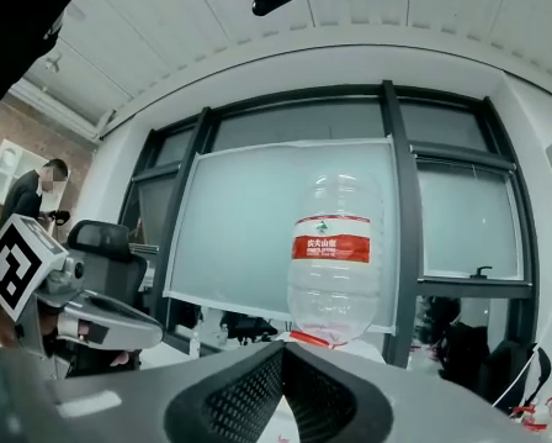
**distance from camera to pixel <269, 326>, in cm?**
about 102.4 cm

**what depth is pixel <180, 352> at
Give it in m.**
about 1.032 m

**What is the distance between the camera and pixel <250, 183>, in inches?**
about 52.2 in

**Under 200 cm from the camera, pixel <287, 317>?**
yes

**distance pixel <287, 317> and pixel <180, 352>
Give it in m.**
about 0.825 m

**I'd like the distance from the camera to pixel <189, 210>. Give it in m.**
about 1.451 m

